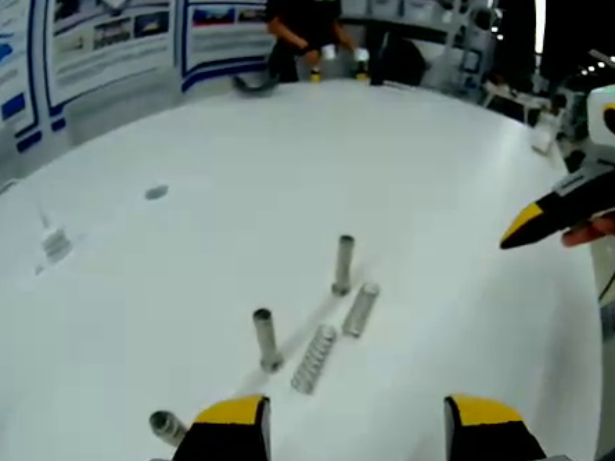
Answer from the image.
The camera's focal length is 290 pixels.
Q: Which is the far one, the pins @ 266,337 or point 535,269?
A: Probably point 535,269.
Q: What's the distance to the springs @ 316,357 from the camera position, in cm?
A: 19.9 centimeters, roughly.
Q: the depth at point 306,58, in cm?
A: Maybe 123.3 centimeters.
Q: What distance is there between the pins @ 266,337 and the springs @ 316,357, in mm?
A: Approximately 53 millimeters.
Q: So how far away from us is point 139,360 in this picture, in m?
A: 0.189 meters, roughly.
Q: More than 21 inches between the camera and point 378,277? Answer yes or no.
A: no
